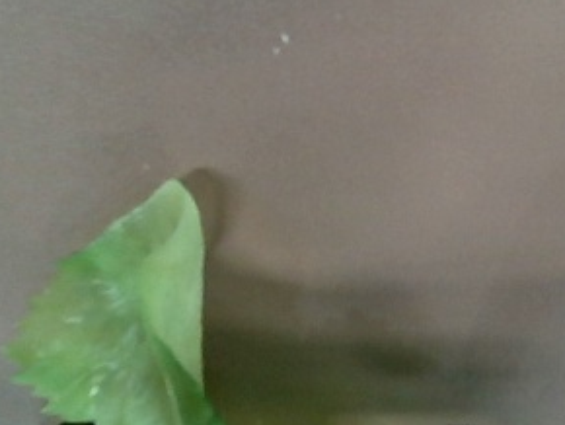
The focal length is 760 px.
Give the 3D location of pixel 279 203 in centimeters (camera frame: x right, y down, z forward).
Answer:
(0.0, -0.2, 13.8)

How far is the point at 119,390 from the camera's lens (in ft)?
0.508

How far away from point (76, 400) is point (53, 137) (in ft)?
0.183

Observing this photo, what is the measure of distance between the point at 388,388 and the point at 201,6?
0.286ft

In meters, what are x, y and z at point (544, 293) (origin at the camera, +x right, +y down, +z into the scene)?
(0.048, 0.015, 0.136)

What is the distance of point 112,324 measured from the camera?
0.150 metres

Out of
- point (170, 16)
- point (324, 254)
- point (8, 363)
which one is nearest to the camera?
point (170, 16)

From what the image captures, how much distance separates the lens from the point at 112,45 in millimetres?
127

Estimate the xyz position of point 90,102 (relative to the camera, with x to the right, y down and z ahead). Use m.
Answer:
(-0.034, -0.020, 0.135)

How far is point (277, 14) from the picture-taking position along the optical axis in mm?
117

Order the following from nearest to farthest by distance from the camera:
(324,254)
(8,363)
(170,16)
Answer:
(170,16) → (324,254) → (8,363)

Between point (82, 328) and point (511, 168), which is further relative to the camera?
point (82, 328)

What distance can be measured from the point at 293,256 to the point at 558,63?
60 mm

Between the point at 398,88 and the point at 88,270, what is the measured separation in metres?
0.071

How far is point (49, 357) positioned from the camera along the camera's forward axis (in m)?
0.158

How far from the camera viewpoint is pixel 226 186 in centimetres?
13.8

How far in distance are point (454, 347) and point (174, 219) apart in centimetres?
6.0

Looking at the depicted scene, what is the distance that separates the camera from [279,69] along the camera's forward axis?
0.123 metres

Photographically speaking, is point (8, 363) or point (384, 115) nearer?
point (384, 115)

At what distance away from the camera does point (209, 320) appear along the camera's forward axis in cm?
15.8

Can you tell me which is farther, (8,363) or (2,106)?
(8,363)

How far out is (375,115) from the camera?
0.405 ft

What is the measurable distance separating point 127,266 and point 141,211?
11 millimetres
